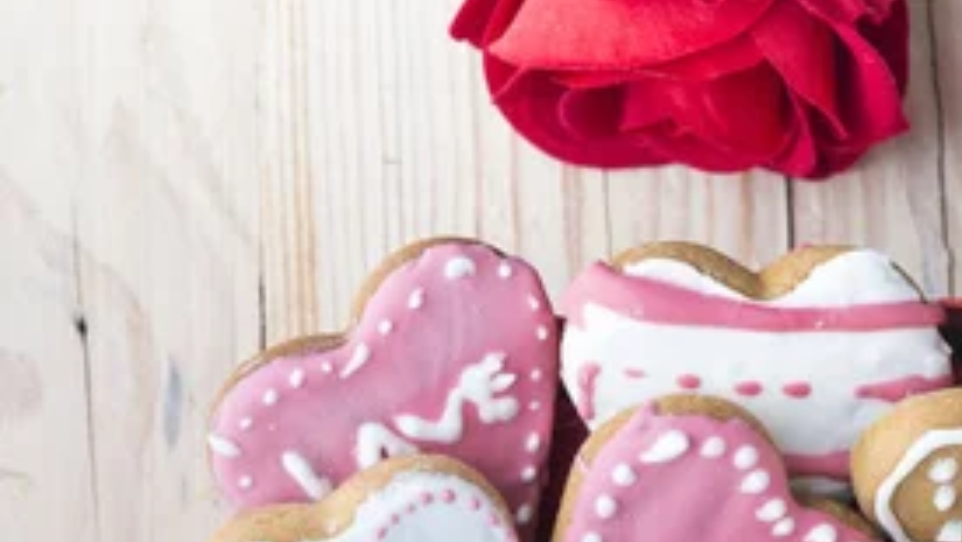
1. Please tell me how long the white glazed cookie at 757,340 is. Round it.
approximately 0.07 m
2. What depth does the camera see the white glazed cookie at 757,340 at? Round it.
approximately 0.77 m
